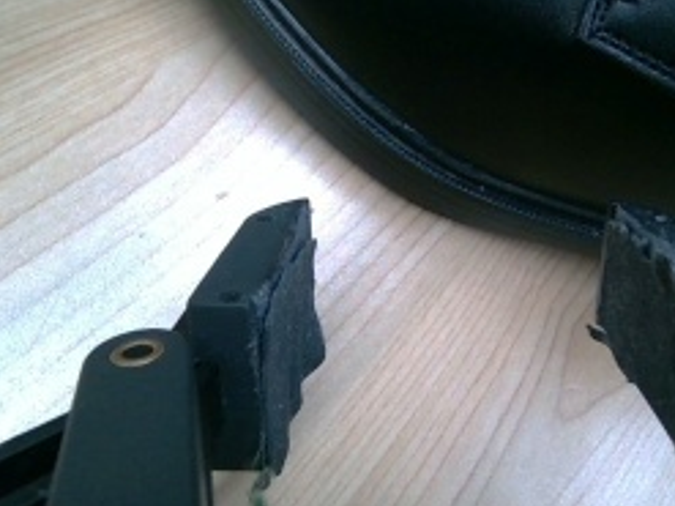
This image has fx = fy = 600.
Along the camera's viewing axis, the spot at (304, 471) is 0.124 metres out.
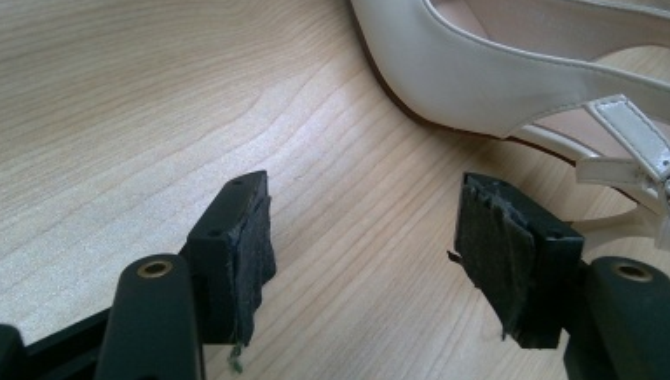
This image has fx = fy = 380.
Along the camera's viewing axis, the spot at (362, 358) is 0.128 metres out.
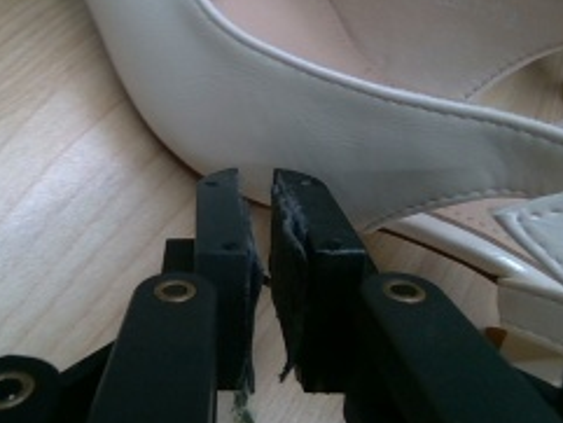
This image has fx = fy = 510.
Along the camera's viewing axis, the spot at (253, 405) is 0.117 metres out.
